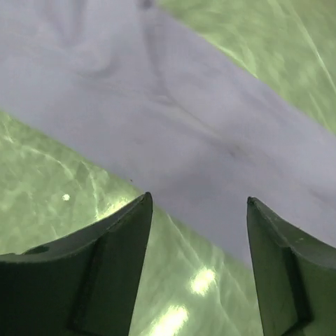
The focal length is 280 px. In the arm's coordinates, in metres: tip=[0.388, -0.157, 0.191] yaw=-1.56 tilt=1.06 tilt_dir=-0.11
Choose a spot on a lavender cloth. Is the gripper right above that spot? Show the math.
Lavender cloth: at (218, 140)
Where the gripper would land: (175, 208)
Error right in the image ≈ 0.051 m
Error up in the image ≈ 0.085 m
Image right, in the arm's axes = (cos(yaw), sin(yaw)) = (cos(-1.56), sin(-1.56)) = (0.011, -1.000)
Image up, in the arm's axes = (-sin(yaw), cos(yaw)) = (1.000, 0.011)
Move = error right · image right + error up · image up = 0.051 · (0.011, -1.000) + 0.085 · (1.000, 0.011) = (0.086, -0.050) m
Goal = tip + move = (0.388, -0.157) + (0.086, -0.050) = (0.474, -0.207) m
Length of the move = √(0.086² + (-0.050)²) = 0.099 m
Lined up (within 0.02 m)? 0.099 ≥ 0.02, so no
